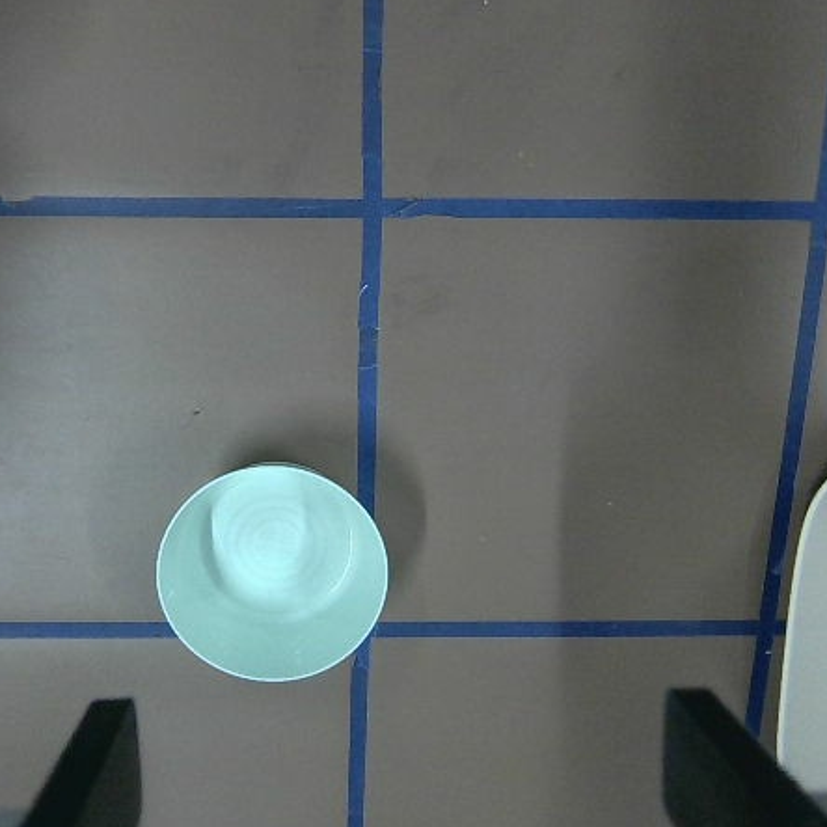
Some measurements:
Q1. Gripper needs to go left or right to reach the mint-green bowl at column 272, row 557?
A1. Left.

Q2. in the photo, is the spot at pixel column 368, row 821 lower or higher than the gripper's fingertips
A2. Lower.

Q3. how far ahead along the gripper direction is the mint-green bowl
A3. 12.5 inches.

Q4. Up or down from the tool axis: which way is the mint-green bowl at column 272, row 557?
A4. Down.

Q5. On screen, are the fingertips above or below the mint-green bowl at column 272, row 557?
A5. Below.

